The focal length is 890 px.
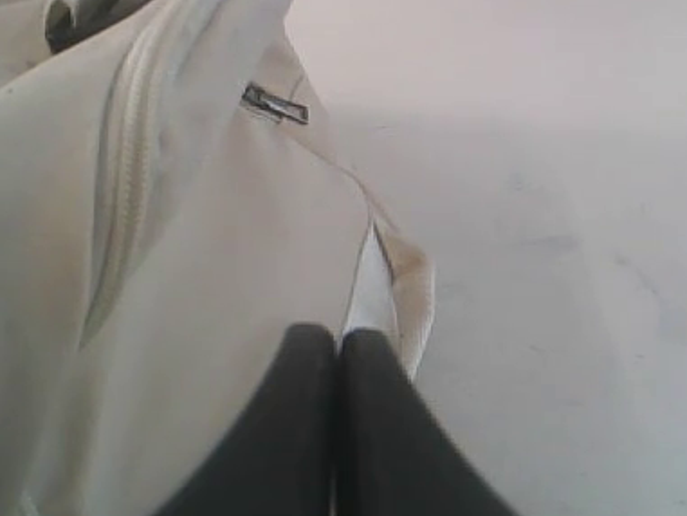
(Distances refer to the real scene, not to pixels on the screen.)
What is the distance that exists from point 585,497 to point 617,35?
37.8cm

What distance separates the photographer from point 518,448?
0.33 m

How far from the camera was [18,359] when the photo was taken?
16.9 centimetres

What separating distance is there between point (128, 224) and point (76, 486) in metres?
0.08

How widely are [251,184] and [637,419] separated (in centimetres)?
16.7

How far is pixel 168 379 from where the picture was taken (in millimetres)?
257

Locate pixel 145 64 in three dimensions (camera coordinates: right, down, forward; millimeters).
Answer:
(-44, -42, 192)

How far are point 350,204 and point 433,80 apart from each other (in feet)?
0.72

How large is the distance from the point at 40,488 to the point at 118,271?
2.71 inches

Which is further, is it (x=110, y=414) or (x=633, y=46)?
(x=633, y=46)

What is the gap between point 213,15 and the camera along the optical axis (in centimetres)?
21.5

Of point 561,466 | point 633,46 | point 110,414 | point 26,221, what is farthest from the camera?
point 633,46

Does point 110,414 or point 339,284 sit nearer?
point 110,414

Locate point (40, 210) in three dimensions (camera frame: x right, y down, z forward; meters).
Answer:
(-0.058, -0.009, 0.171)

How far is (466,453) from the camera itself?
0.33 metres

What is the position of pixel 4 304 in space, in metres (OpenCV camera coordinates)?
(-0.063, 0.008, 0.167)

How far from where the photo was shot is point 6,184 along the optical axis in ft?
0.55

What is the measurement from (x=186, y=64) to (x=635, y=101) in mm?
389

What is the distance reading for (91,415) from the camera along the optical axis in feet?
0.75

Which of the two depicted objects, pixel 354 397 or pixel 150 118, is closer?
pixel 354 397

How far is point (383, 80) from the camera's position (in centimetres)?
56.1

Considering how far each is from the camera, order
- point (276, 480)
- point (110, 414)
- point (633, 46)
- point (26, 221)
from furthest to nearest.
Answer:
point (633, 46), point (110, 414), point (26, 221), point (276, 480)

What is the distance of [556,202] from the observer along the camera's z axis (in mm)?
449
